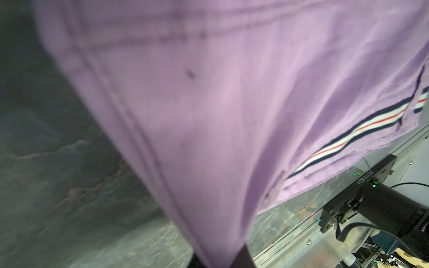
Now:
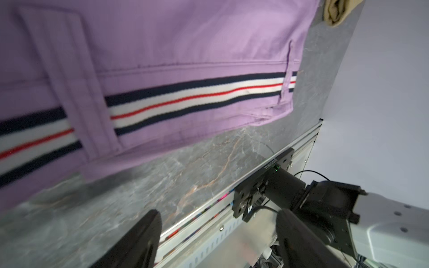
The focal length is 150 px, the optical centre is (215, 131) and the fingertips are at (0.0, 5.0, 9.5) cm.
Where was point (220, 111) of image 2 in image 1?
[334, 157]
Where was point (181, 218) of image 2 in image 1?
[278, 238]
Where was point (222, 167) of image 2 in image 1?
[316, 194]
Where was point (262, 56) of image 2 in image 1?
[387, 91]
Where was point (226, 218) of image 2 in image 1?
[313, 233]
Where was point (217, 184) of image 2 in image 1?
[310, 208]
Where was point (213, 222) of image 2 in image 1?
[300, 237]
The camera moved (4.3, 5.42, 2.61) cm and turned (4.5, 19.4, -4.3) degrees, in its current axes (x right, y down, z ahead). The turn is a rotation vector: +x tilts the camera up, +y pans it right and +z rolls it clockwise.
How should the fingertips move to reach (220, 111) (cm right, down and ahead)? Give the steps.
Match in image 1: (334, 157)
Lens distortion: small
Without the rotation = (334, 157) rotated by (-4.5, -19.4, 4.3) degrees = (266, 170)
Parallax in y = 170 - 111 = 59 px
Pixels from centre = 170 - 131 = 39 px
Depth = (focal length * move down - pixels from centre * move ahead) / parallax = (150 * 5.42 - 39 * 2.61) / 59 = (813 - 101.79) / 59 = 711.21 / 59 = 12.1 cm
Right of the camera = (x - centre x) * depth / focal length = (220 - 215) * 12.1 / 150 = 0.4 cm
Down from the camera = (y - centre y) * depth / focal length = (111 - 131) * 12.1 / 150 = -1.6 cm
Offset = (right, down, depth) - fingertips = (0.4, -1.6, 12.1) - (0.0, 5.0, 9.5) = (0.4, -6.6, 2.6) cm
If I closed now, would that point be between the fingertips? no
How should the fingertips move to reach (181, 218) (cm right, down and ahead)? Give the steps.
Match in image 1: (278, 238)
Lens distortion: small
Without the rotation = (278, 238) rotated by (-4.5, -19.4, 4.3) degrees = (218, 251)
Parallax in x = 218 - 181 = 37 px
Pixels from centre = 218 - 215 = 3 px
Depth = (focal length * move right - pixels from centre * move ahead) / parallax = (150 * 4.3 - 3 * 2.61) / 37 = (645 - 7.83) / 37 = 637.17 / 37 = 17.2 cm
Right of the camera: about -3.9 cm
Down from the camera: about 9.4 cm
Offset = (right, down, depth) - fingertips = (-3.9, 9.4, 17.2) - (0.0, 5.0, 9.5) = (-3.9, 4.4, 7.7) cm
If I closed now, would that point be between the fingertips? no
